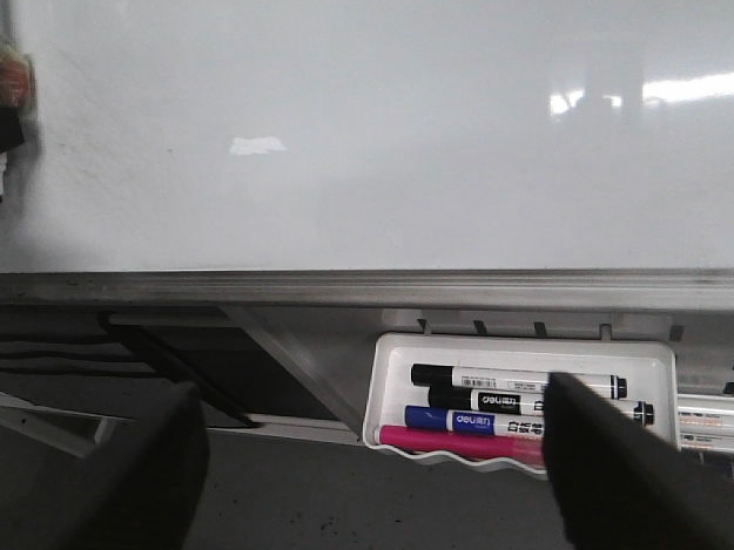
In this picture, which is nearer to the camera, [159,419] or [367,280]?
[159,419]

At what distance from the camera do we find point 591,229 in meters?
0.24

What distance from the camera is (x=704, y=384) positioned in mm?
418

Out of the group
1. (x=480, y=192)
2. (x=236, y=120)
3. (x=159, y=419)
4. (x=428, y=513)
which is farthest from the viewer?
(x=428, y=513)

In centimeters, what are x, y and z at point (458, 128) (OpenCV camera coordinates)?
(4.0, -6.4, 25.0)

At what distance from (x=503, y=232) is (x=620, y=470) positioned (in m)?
0.18

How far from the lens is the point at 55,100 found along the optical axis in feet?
1.08

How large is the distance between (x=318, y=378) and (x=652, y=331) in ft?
0.98

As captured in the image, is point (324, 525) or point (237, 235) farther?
point (324, 525)

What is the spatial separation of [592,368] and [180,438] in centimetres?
33.9

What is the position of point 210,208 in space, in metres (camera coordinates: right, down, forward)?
(-0.085, -0.037, 0.315)

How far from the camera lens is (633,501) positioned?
78mm

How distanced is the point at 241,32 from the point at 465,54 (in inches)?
4.31

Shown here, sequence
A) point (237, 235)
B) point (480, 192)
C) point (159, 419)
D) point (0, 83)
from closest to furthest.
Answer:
point (159, 419)
point (480, 192)
point (237, 235)
point (0, 83)

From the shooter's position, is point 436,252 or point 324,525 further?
point 324,525

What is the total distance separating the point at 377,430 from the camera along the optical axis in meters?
0.41

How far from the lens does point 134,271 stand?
351 millimetres

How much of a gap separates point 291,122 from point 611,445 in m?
0.23

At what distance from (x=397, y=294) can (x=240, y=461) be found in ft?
3.48

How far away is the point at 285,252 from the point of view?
0.31 meters

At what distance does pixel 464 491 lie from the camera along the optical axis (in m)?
1.04

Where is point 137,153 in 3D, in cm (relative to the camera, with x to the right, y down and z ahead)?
(-12.7, -6.8, 32.1)

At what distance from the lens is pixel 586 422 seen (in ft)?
0.30
